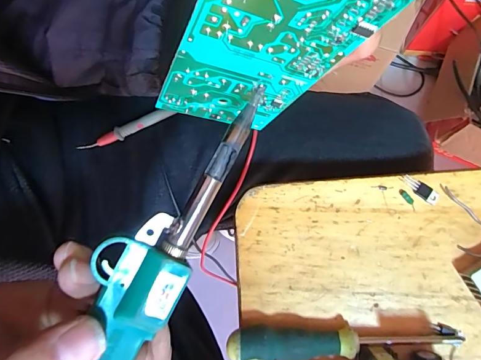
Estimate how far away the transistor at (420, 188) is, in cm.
27.0
